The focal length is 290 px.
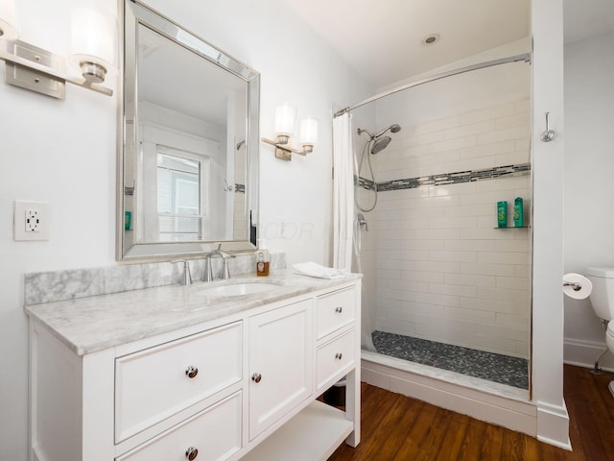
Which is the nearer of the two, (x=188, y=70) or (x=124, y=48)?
(x=124, y=48)

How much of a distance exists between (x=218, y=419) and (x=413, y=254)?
2397 mm

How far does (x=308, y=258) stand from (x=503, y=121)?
1992mm

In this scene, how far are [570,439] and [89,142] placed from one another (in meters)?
2.62

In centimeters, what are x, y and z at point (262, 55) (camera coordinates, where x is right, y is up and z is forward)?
(-27, 106, 175)

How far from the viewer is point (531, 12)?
160 centimetres

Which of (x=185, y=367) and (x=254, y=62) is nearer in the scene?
(x=185, y=367)

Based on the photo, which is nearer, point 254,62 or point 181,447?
point 181,447

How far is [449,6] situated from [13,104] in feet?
7.90

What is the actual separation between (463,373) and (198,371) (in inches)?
76.8

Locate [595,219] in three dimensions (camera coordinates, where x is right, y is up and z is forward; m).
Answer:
(2.31, 0.09, 2.33)

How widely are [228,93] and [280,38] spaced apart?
2.14ft

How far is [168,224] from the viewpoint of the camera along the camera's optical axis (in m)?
1.29

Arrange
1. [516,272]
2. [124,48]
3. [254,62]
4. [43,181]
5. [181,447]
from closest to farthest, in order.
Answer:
[181,447], [43,181], [124,48], [254,62], [516,272]

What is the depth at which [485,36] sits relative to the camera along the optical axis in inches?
89.0

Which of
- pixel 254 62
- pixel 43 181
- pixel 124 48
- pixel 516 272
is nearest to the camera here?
pixel 43 181

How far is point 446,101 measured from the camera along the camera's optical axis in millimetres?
2688

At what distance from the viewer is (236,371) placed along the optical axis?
89cm

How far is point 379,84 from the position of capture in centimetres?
299

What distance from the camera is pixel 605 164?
229 cm

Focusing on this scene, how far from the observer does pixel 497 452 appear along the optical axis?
1.43 metres

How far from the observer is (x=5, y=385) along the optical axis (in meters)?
0.87

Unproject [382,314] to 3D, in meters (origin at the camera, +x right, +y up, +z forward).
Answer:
(0.77, -0.86, 2.99)
